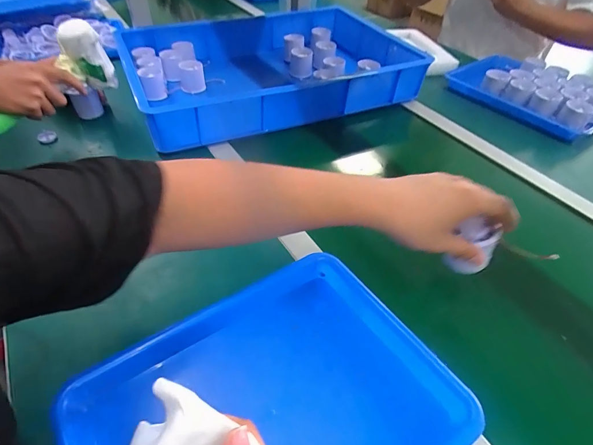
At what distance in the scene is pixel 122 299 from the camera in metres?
0.434

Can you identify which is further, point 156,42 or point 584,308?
point 156,42

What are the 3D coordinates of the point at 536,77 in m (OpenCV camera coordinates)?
(0.510, -0.305, 0.781)

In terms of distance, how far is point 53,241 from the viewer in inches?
9.33

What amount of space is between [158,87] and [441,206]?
691 millimetres

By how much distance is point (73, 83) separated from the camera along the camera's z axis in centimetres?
63.9

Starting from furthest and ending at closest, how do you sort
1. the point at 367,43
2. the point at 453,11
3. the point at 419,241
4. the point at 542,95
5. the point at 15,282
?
the point at 453,11 → the point at 367,43 → the point at 542,95 → the point at 419,241 → the point at 15,282

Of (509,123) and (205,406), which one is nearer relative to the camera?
(205,406)

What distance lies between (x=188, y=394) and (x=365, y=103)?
664 mm

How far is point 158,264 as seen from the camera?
459 millimetres

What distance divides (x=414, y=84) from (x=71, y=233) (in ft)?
2.377

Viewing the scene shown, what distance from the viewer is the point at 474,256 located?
15.31 inches

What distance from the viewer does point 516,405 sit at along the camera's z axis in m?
0.453

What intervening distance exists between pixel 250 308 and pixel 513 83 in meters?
0.736

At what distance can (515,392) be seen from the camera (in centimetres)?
45.6

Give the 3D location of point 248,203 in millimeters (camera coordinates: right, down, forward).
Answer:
(-47, -18, 339)

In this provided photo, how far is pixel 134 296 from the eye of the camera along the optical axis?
17.34 inches

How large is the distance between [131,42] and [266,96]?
49.1cm

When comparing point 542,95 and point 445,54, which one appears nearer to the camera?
point 542,95

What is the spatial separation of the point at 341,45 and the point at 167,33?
424 millimetres

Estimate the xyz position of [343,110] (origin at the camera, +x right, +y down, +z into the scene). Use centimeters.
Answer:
(9.4, -22.9, 73.4)

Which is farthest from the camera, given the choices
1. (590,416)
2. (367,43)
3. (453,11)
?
(453,11)

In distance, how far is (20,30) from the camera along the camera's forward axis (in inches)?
39.73
